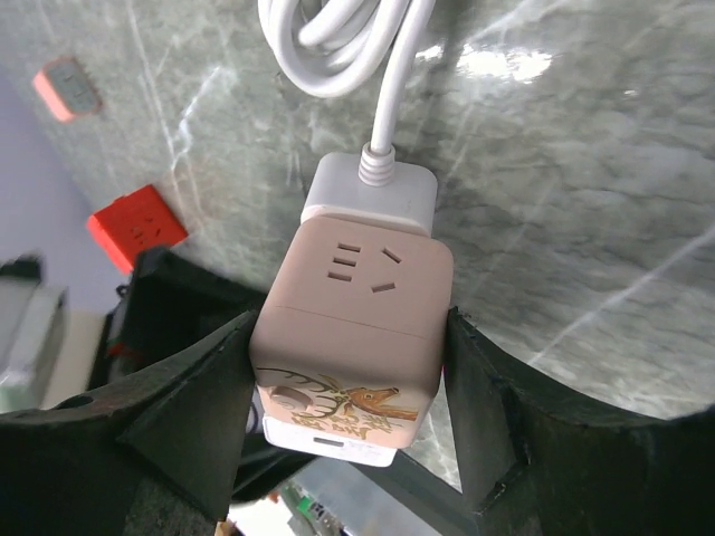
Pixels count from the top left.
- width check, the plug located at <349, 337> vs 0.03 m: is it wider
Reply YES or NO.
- YES
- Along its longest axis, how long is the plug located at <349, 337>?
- 0.087 m
